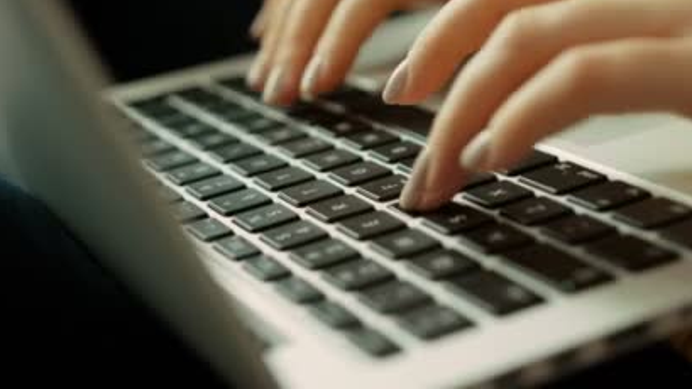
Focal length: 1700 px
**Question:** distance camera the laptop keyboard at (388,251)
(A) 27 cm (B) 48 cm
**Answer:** B

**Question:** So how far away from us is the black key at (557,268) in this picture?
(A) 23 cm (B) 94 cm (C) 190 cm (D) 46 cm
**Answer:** D

